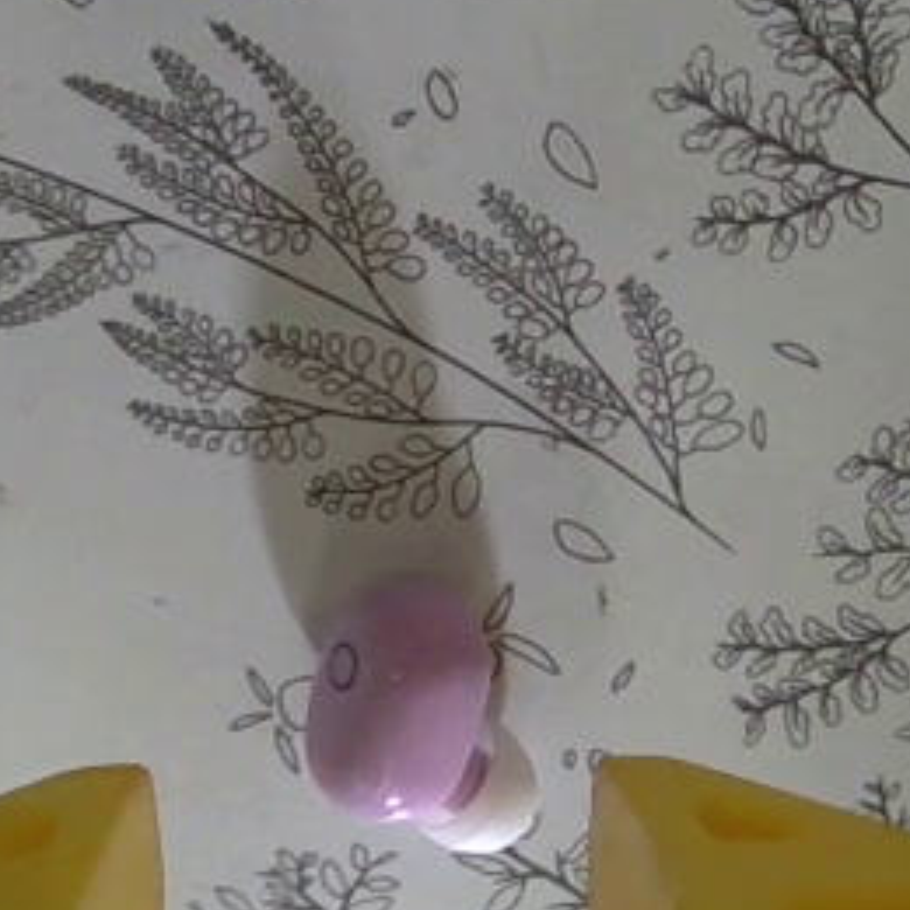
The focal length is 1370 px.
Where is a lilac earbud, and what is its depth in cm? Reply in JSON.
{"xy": [407, 750], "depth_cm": 11.8}
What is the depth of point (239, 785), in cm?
13.3
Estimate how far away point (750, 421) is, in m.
0.13
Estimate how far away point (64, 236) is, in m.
0.12
